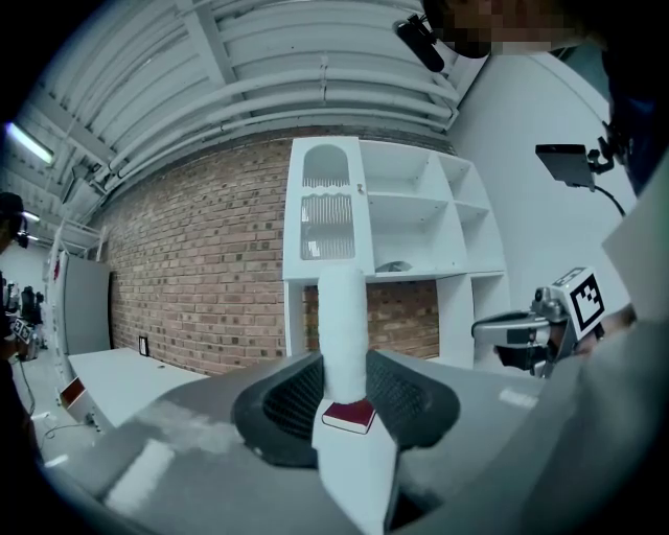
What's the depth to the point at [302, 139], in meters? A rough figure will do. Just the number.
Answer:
0.59
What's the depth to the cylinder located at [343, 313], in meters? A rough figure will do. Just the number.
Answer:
0.10
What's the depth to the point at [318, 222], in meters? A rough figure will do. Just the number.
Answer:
0.53
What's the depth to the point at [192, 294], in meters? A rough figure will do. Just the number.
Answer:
0.76
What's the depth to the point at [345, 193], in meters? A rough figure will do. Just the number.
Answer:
0.54
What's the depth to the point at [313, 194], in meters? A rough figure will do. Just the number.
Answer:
0.54
